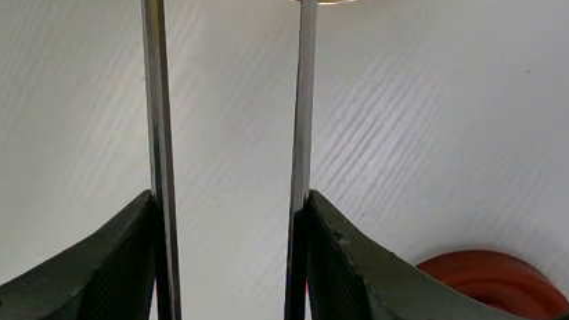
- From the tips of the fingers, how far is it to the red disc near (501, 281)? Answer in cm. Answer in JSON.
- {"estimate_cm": 19.8}
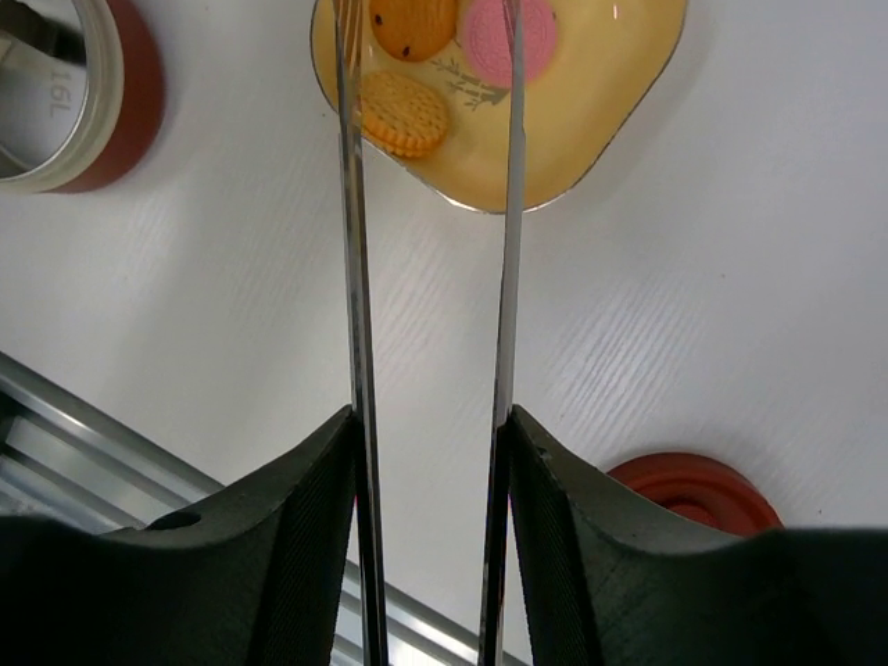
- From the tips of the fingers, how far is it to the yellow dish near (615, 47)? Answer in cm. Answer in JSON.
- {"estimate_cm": 20.2}
